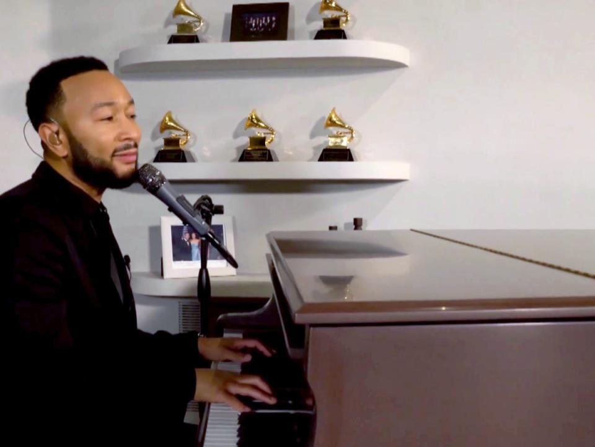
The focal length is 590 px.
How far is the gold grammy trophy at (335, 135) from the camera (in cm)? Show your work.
Edges: (333, 107), (333, 161)
Physical size parallel to the image plane: about 22.7 cm
Apparent size = 161 - 107 = 54 px
Depth = focal length * physical size / apparent size = 590 * 22.7 / 54 = 248.0 cm
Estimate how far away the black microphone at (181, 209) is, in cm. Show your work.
Edges: (137, 174), (237, 264)
Physical size parallel to the image plane: about 33.5 cm
Apparent size = sqrt((237 - 137)^2 + (264 - 174)^2) = 135 px
Depth = focal length * physical size / apparent size = 590 * 33.5 / 135 = 146.4 cm
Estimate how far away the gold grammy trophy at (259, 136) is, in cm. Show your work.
Edges: (254, 109), (254, 161)
Physical size parallel to the image plane: about 22.2 cm
Apparent size = 161 - 109 = 52 px
Depth = focal length * physical size / apparent size = 590 * 22.2 / 52 = 251.9 cm
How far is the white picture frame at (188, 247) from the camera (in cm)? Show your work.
Edges: (161, 245), (234, 245)
Physical size parallel to the image plane: about 31.5 cm
Apparent size = 234 - 161 = 73 px
Depth = focal length * physical size / apparent size = 590 * 31.5 / 73 = 254.6 cm
